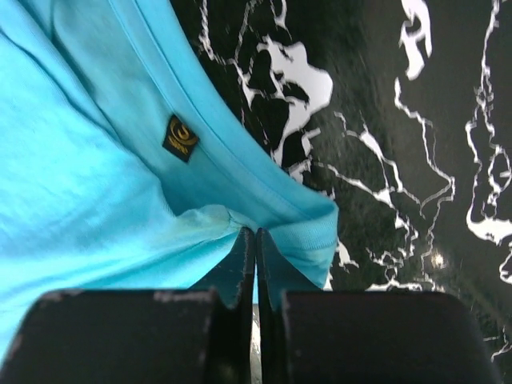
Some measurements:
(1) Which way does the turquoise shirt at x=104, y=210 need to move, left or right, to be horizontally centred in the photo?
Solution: right
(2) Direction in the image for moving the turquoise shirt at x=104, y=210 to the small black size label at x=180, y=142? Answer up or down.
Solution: up
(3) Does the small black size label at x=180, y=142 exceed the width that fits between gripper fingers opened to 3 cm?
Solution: Nope.
